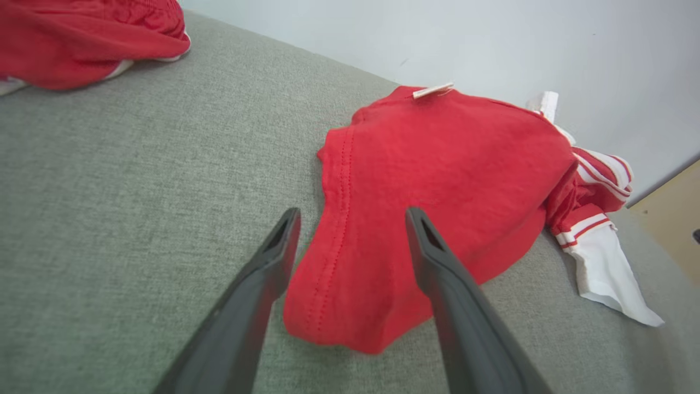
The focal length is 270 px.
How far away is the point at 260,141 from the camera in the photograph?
0.572 ft

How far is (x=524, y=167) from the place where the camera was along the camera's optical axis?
0.546 ft

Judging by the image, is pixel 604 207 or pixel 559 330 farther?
pixel 604 207

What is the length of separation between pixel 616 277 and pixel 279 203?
32.1cm

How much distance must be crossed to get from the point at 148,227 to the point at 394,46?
529 mm

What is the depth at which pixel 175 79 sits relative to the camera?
0.597ft

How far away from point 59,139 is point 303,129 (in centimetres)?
13.3

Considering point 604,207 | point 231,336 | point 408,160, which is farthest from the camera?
point 604,207

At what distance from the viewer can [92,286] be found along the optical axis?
9.8 centimetres

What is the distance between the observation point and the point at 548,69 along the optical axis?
0.602 meters

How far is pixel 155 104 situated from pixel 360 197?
0.137 meters

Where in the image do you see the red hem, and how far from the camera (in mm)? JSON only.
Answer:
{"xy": [336, 241], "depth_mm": 133}

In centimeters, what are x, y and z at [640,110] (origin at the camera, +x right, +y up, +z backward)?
(85.8, 23.3, -73.5)

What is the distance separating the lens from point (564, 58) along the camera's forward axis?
589 mm

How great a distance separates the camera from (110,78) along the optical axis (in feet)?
0.522

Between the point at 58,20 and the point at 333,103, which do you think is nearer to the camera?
the point at 58,20

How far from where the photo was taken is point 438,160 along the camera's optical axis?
156mm

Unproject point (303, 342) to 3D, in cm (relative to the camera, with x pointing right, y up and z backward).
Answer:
(-2.0, -6.7, -11.6)

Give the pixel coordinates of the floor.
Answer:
[672,218]
